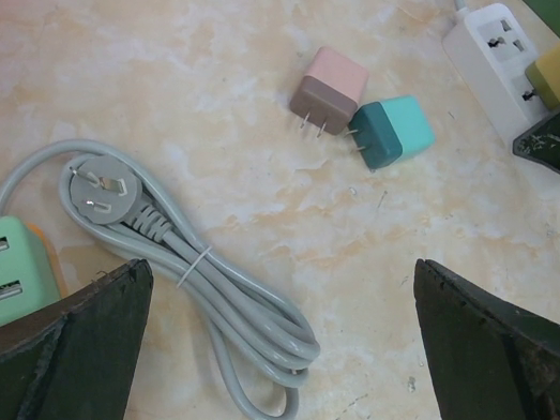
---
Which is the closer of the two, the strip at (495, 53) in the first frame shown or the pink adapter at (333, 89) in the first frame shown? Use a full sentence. Between the strip at (495, 53) in the first frame shown and the pink adapter at (333, 89) in the first frame shown, the one closer to the camera is the pink adapter.
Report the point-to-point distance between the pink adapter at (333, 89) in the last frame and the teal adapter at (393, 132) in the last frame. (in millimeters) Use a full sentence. The direct distance between the pink adapter at (333, 89) in the last frame and the teal adapter at (393, 132) in the last frame works out to 49 mm.
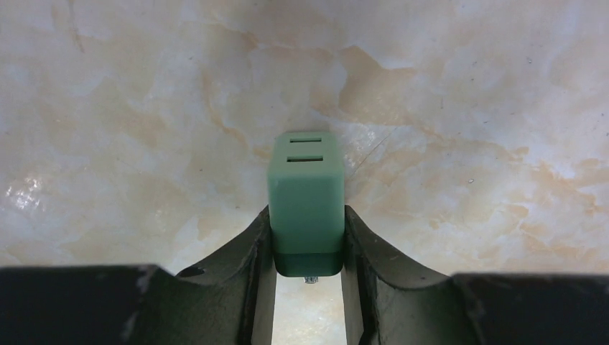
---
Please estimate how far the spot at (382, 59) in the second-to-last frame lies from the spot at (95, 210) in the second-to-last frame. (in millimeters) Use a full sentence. The Euclidean distance from the spot at (382, 59) in the second-to-last frame to the spot at (95, 210) in the second-to-last frame measures 246 mm.
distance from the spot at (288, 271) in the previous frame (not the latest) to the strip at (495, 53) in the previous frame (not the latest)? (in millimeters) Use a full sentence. The Euclidean distance from the spot at (288, 271) in the previous frame (not the latest) to the strip at (495, 53) in the previous frame (not the latest) measures 237 mm.
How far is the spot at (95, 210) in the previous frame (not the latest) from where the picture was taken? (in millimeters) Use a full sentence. The camera is separated from the spot at (95, 210) in the previous frame (not the latest) by 230 mm.
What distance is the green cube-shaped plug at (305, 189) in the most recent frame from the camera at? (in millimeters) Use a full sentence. The range from the camera to the green cube-shaped plug at (305, 189) in the most recent frame is 100 mm.
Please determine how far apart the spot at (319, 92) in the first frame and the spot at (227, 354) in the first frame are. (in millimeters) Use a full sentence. The real-world distance between the spot at (319, 92) in the first frame and the spot at (227, 354) in the first frame is approximately 171 mm.
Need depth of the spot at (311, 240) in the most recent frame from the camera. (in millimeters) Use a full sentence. Looking through the camera, the spot at (311, 240) in the most recent frame is about 107 mm away.
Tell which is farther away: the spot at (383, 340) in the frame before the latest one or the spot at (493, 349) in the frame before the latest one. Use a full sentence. Of the spot at (383, 340) in the frame before the latest one and the spot at (493, 349) in the frame before the latest one, the one farther from the camera is the spot at (383, 340) in the frame before the latest one.
